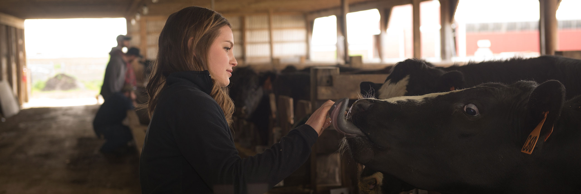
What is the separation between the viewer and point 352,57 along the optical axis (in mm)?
5055

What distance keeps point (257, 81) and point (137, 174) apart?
75.0 inches

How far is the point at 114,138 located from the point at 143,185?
15.5ft

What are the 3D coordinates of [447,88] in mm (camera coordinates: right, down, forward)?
(783, -40, 1900)

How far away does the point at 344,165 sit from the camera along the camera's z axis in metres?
2.74

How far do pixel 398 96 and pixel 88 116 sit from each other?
32.3 feet

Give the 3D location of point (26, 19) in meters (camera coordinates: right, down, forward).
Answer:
(-10.04, -2.95, 14.55)

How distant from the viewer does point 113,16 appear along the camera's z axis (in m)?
14.7

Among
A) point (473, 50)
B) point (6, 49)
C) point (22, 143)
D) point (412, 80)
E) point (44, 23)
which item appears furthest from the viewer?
point (44, 23)

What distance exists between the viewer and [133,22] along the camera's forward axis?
13.8 m

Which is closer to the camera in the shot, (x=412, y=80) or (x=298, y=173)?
(x=412, y=80)

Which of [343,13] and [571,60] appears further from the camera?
[343,13]

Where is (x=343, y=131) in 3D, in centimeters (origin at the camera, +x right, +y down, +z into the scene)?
(17, 11, 123)

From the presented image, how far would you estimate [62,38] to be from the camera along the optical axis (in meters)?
28.1

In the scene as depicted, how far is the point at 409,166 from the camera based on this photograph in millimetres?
1289

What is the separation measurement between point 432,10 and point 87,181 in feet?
71.7

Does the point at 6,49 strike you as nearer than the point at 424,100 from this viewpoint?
No

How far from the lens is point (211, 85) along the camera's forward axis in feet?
4.56

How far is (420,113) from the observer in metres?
1.30

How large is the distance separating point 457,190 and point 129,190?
349cm

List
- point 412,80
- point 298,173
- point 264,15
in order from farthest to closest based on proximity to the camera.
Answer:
1. point 264,15
2. point 298,173
3. point 412,80

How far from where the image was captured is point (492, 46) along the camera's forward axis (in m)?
22.1

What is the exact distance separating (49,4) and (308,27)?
33.5ft
